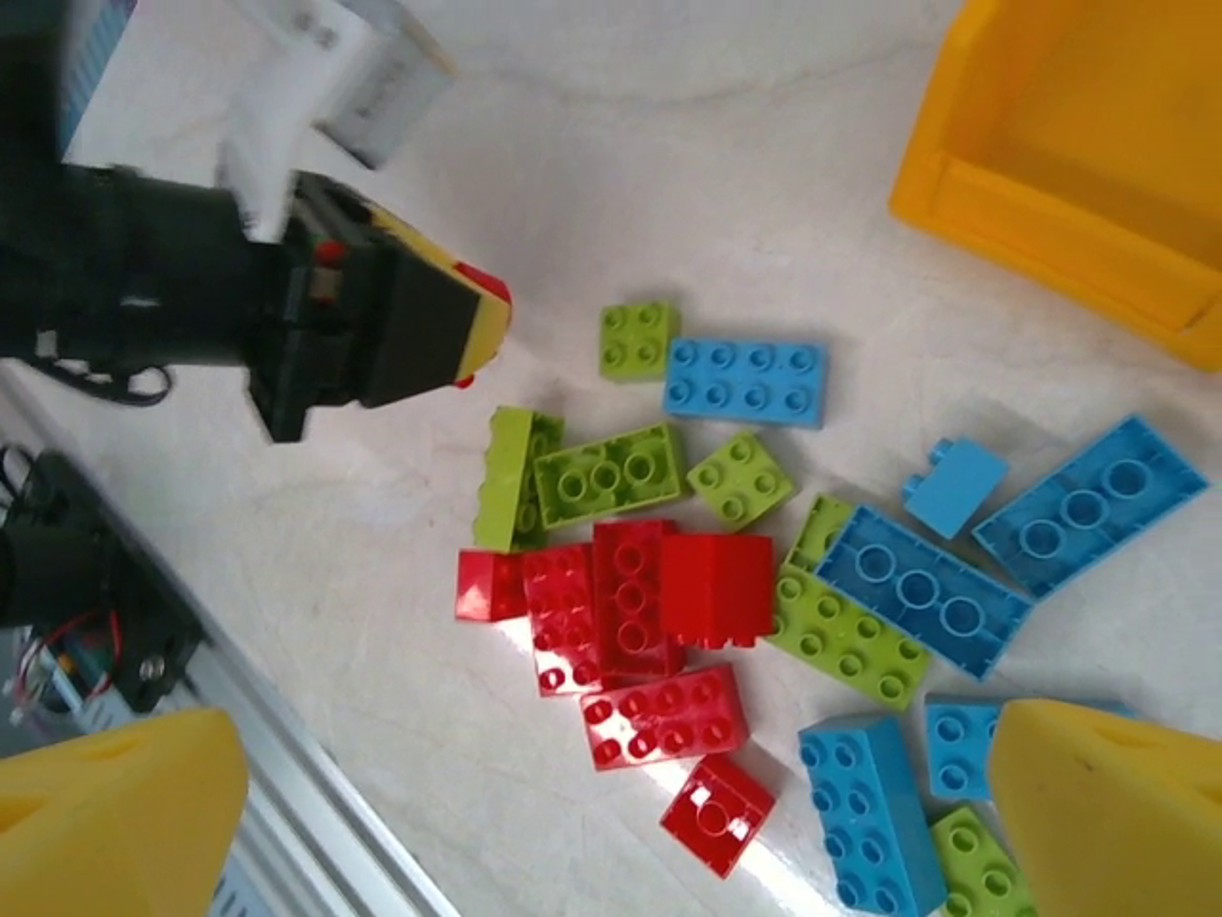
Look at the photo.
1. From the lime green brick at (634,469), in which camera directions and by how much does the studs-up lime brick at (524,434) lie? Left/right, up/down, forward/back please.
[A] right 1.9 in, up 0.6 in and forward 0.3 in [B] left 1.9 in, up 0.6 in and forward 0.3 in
B
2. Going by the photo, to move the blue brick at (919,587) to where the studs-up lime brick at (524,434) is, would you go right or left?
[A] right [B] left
B
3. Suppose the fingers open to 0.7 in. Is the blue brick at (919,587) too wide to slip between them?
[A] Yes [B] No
A
